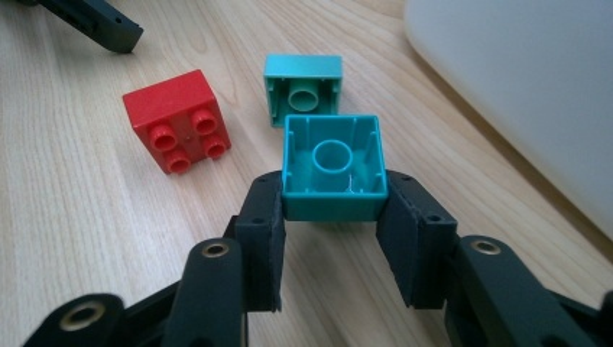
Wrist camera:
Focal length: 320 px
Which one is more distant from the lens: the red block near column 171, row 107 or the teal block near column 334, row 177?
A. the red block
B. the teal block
A.

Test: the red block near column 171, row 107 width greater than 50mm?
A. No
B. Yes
A.

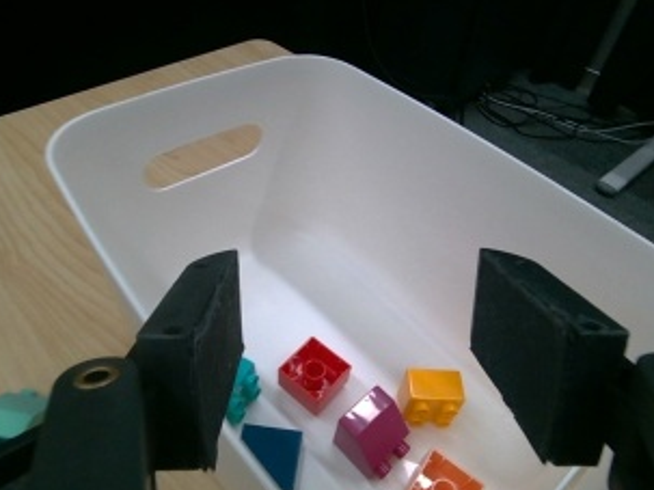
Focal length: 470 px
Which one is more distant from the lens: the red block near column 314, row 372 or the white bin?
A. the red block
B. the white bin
B.

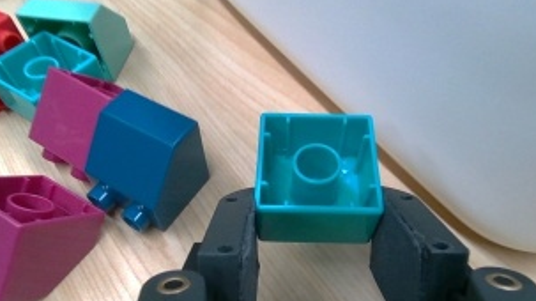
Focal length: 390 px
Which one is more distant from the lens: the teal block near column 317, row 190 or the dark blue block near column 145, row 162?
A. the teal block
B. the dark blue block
B.

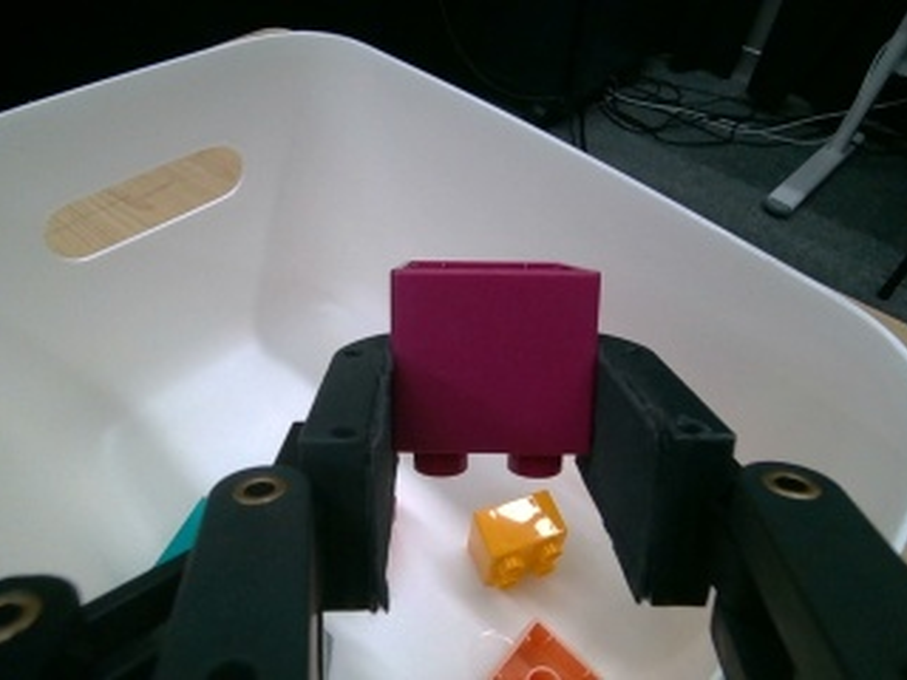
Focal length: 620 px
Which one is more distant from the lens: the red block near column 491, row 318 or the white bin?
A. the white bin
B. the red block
A.

